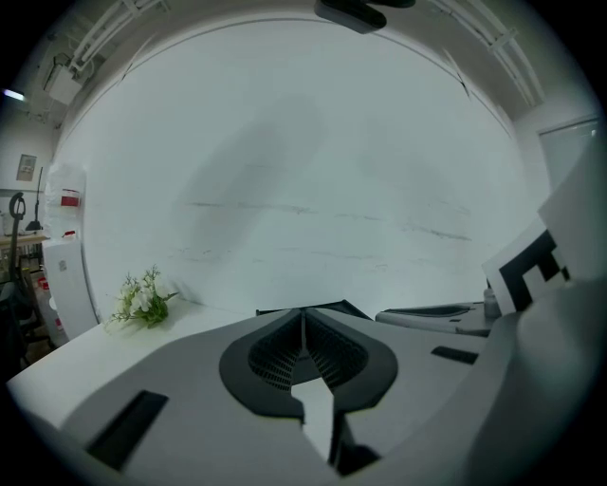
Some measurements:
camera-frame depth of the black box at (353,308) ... 317 mm
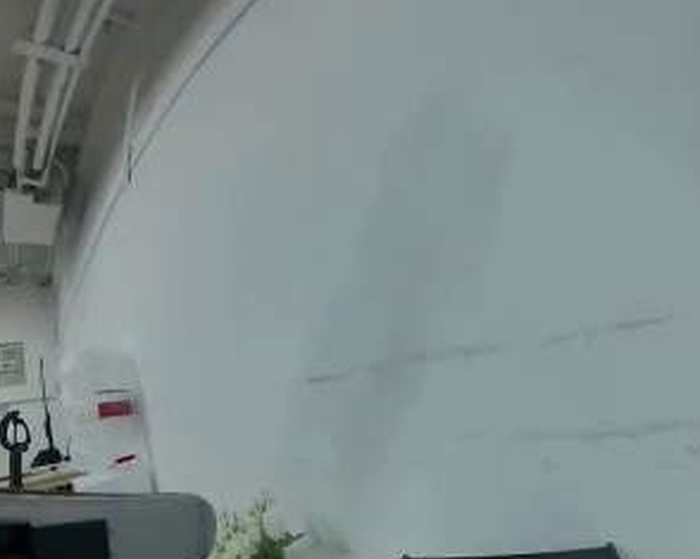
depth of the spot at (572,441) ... 284 mm
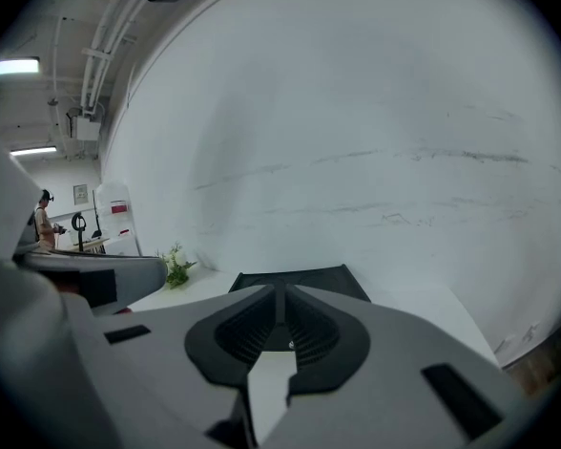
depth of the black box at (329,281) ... 260 mm
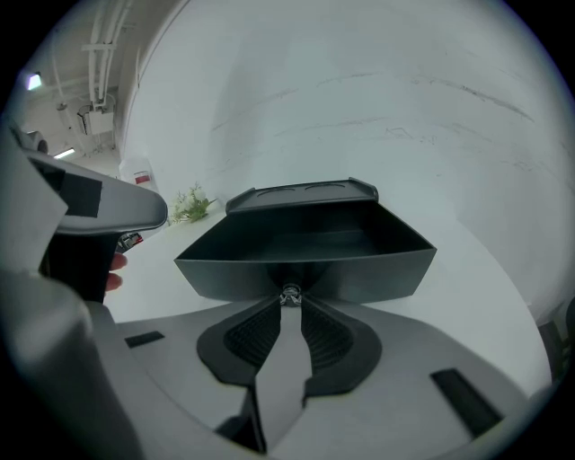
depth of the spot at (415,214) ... 241 mm
